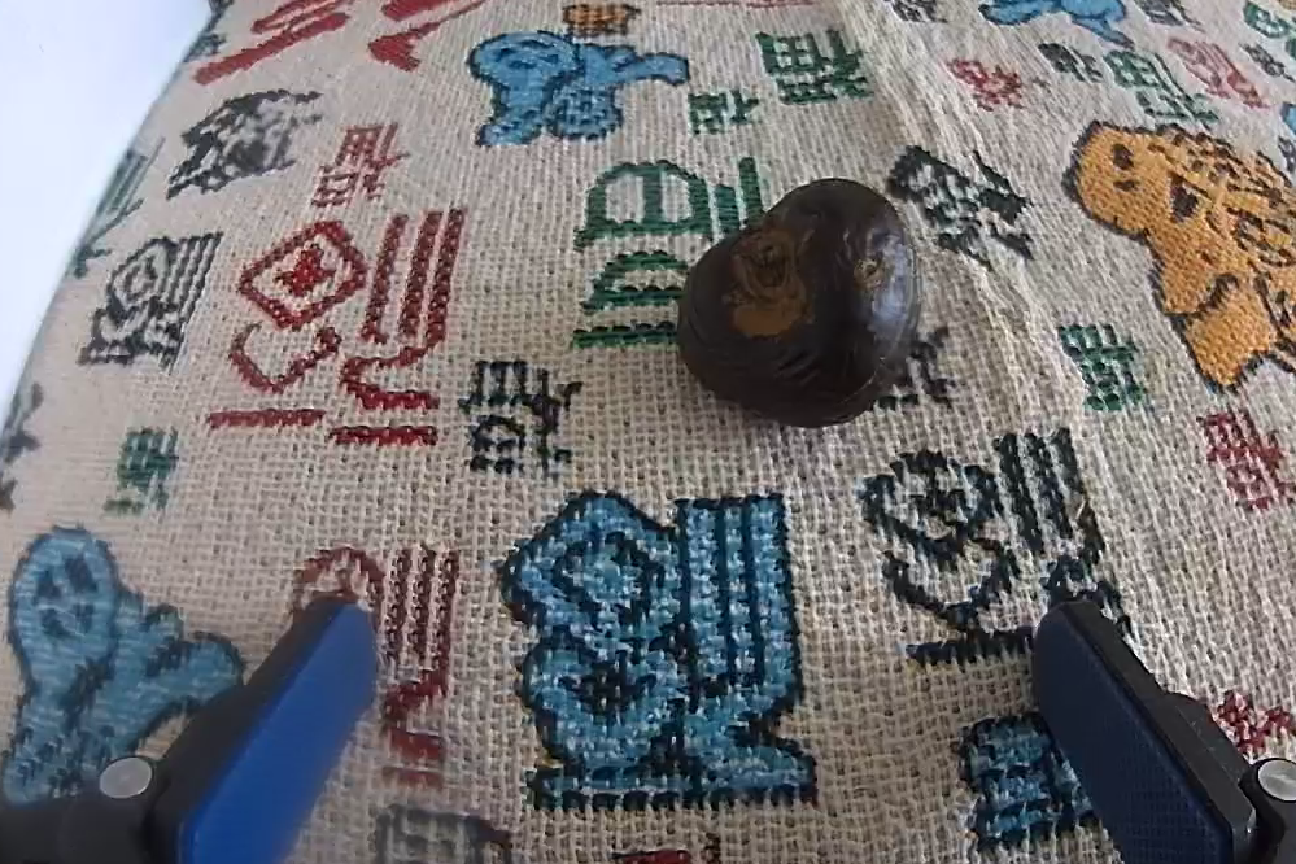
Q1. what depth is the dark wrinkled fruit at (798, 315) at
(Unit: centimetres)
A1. Approximately 12.2 centimetres.

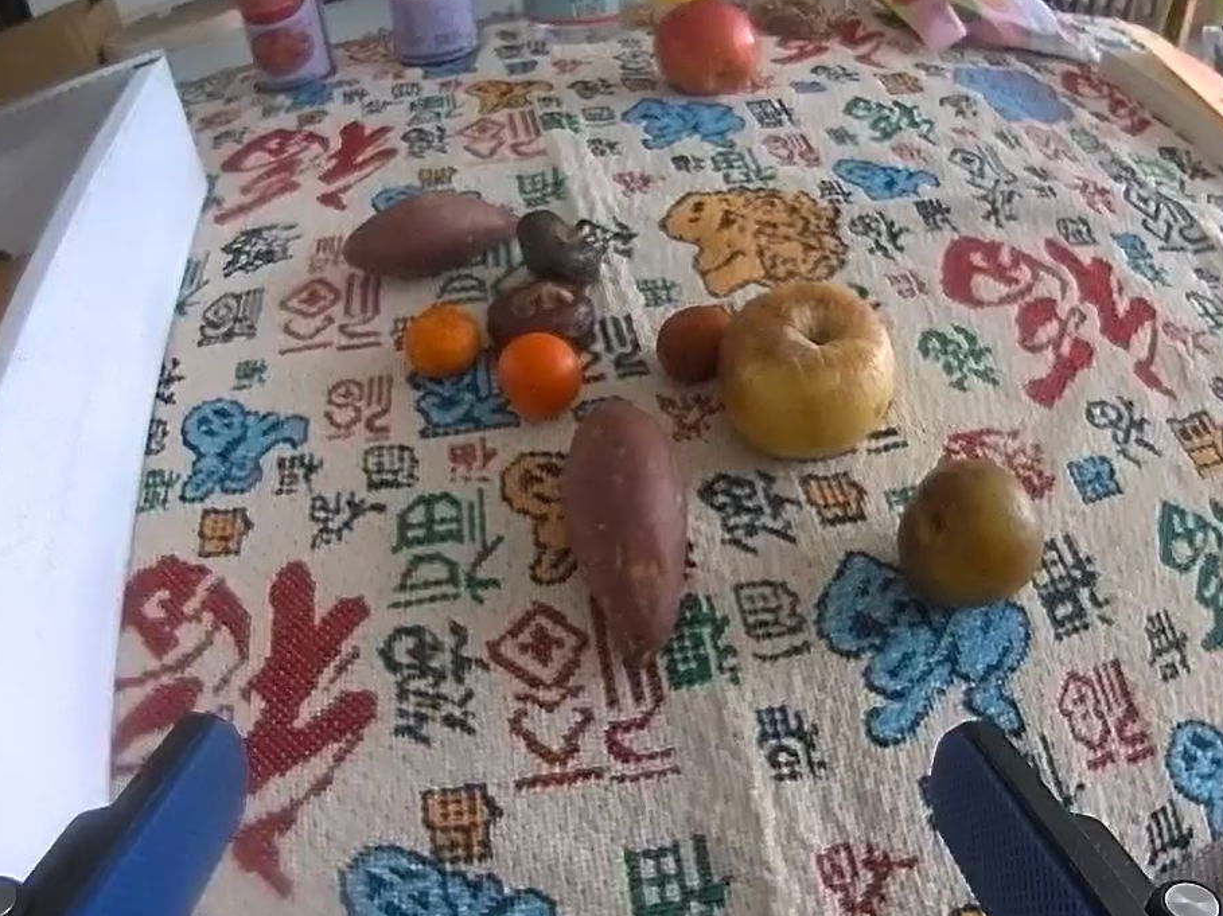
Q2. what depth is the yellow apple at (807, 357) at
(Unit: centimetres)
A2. Approximately 26.8 centimetres.

